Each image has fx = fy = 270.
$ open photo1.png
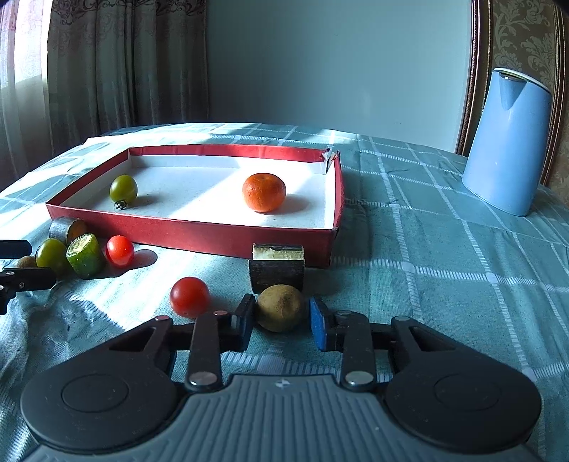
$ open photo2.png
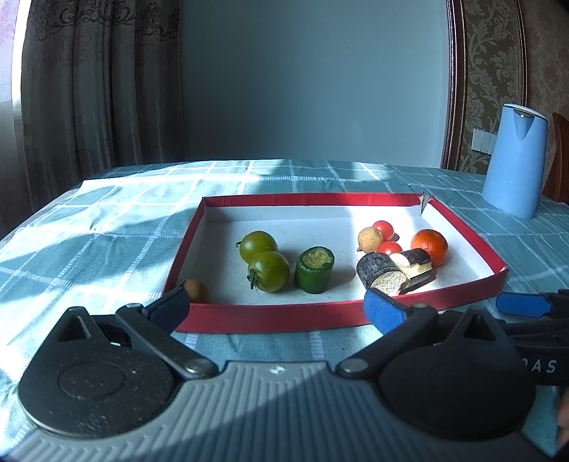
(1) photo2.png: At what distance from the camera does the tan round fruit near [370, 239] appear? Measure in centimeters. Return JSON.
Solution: {"value_cm": 27}
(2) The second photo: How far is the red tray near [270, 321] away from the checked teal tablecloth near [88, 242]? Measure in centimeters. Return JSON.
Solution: {"value_cm": 27}
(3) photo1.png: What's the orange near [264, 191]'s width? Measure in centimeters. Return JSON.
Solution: {"value_cm": 4}
